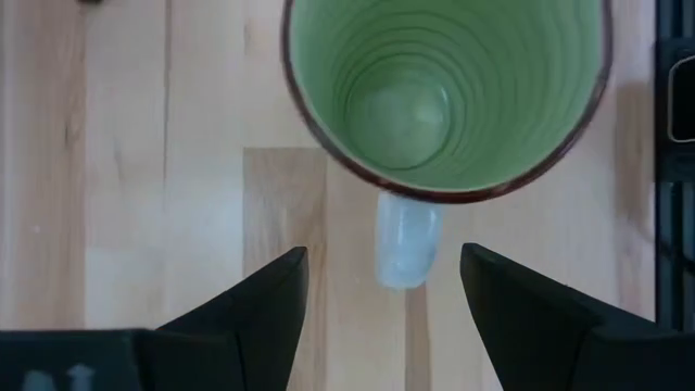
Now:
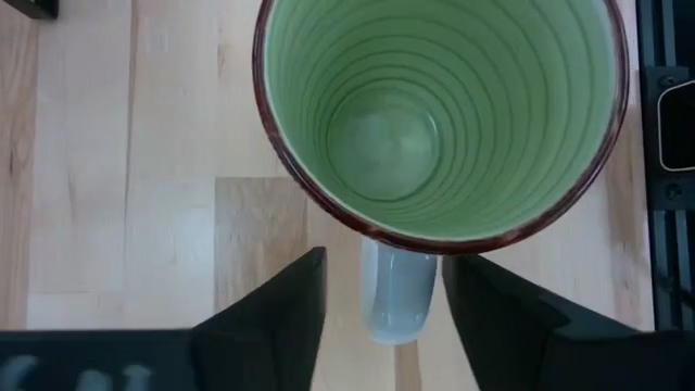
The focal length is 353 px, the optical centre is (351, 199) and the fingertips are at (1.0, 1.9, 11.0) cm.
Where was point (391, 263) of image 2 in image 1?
[401, 214]
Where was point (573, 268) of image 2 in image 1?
[577, 236]
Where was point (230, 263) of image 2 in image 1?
[257, 227]
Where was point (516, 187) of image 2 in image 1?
[510, 151]
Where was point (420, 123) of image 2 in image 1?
[433, 95]
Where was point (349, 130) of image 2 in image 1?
[367, 103]
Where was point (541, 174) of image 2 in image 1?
[531, 138]
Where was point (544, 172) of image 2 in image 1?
[534, 136]
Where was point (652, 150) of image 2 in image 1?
[662, 122]
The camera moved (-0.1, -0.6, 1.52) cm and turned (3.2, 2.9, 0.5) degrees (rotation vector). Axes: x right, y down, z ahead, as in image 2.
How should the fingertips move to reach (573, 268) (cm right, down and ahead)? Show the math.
Same point in image 1: (577, 236)
Lens distortion: small
With the camera's turn undone = (577, 236) rotated by (-3.2, -2.9, -0.5) degrees = (554, 253)
Shift in x = 554 - 573 = -19 px
Pixels from centre = 554 - 351 = 203 px
Depth = (focal length * move right - pixels from centre * move ahead) / shift = (353 * (-0.1) - 203 * 1.52) / (-19) = (-35.3 - 308.56) / (-19) = -343.86 / (-19) = 18.1 cm
Right of the camera ~ 11.6 cm
Down from the camera ~ 3.6 cm
Offset = (right, down, depth) - fingertips = (11.6, 3.6, 18.1) - (1.0, 1.9, 11.0) = (10.6, 1.7, 7.1) cm
Is that point where the fingertips would close? no
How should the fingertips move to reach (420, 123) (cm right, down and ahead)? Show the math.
Same point in image 1: (433, 95)
Lens distortion: small
With the camera's turn undone = (433, 95) rotated by (-3.2, -2.9, -0.5) degrees = (413, 116)
Shift in x = 413 - 420 = -7 px, too small to triangulate
Estimated depth ~ 16.3 cm
Right of the camera = (x - centre x) * depth / focal length = (420 - 351) * 16.3 / 353 = 3.2 cm
Down from the camera = (y - centre y) * depth / focal length = (123 - 199) * 16.3 / 353 = -3.5 cm
Offset = (right, down, depth) - fingertips = (3.2, -3.5, 16.3) - (1.0, 1.9, 11.0) = (2.2, -5.4, 5.3) cm
Is that point where the fingertips would close? no
